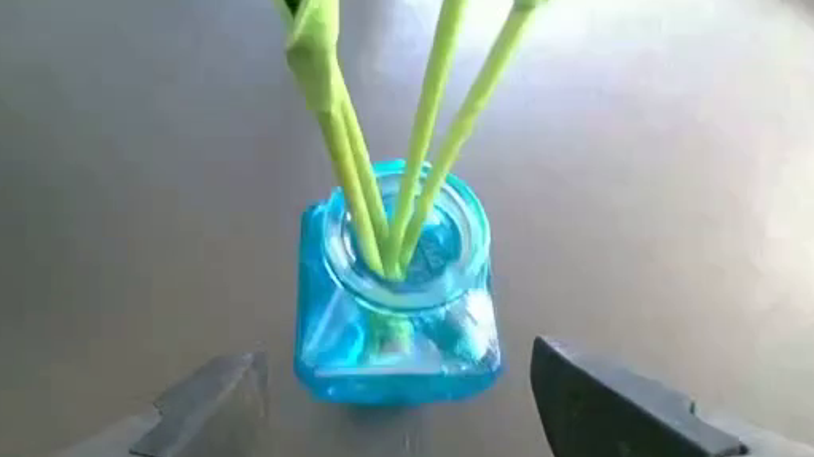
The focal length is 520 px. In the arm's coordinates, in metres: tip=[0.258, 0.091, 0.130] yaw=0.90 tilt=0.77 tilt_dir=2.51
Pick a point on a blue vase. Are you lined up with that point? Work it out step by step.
Blue vase: at (397, 293)
Where the gripper would land, going straight down: (398, 434)
Error right in the picture ≈ -0.003 m
Error up in the picture ≈ 0.023 m
Picture right, in the arm's axes = (cos(yaw), sin(yaw)) = (cos(0.90), sin(0.90)) = (0.622, 0.783)
Picture up, in the arm's axes = (-sin(yaw), cos(yaw)) = (-0.783, 0.622)
Move = error right * picture right + error up * picture up = -0.003 * (0.622, 0.783) + 0.023 * (-0.783, 0.622) = (-0.020, 0.012) m
Target = tip + move = (0.258, 0.091) + (-0.020, 0.012) = (0.238, 0.103) m
Length of the move = sqrt((-0.020)^2 + 0.012^2) = 0.023 m
Lined up (within 0.02 m)? 0.023 >= 0.02, so no
